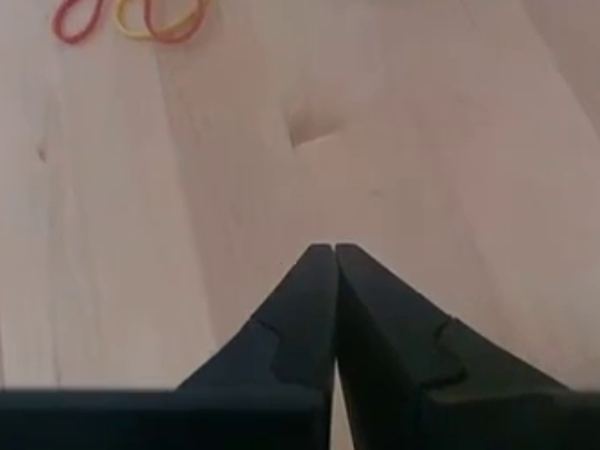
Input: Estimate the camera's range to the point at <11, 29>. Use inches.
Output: Estimated at 11.0 in.
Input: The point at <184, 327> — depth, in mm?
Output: 209 mm, roughly.
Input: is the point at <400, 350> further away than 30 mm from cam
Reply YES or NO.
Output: YES
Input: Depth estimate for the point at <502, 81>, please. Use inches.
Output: About 7.7 in.
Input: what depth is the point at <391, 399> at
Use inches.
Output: The camera is 2.9 in from the point at <391, 399>.
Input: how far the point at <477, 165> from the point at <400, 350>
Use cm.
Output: About 13.6 cm apart.
